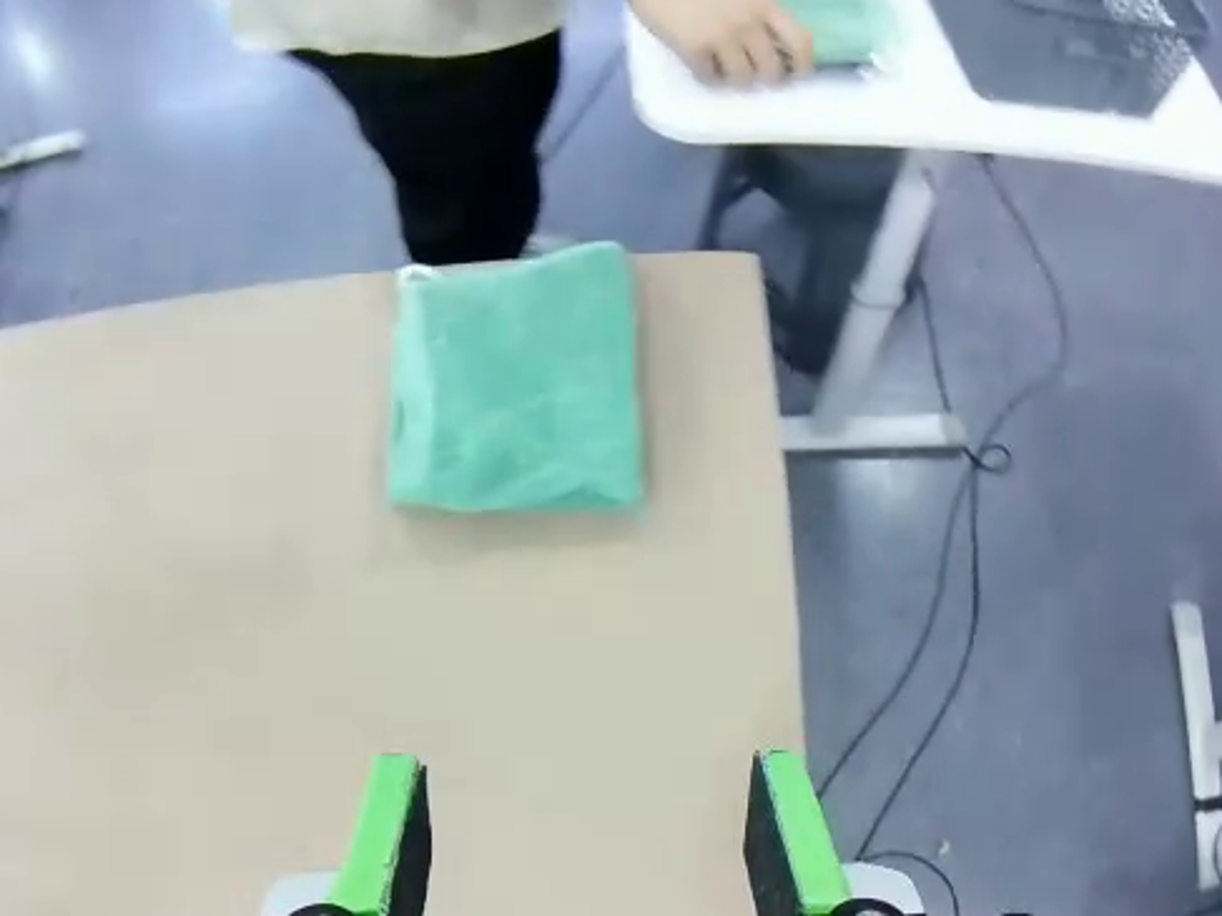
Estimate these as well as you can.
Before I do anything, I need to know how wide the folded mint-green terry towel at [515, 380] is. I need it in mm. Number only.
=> 167
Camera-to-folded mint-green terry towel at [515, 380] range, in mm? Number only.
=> 593
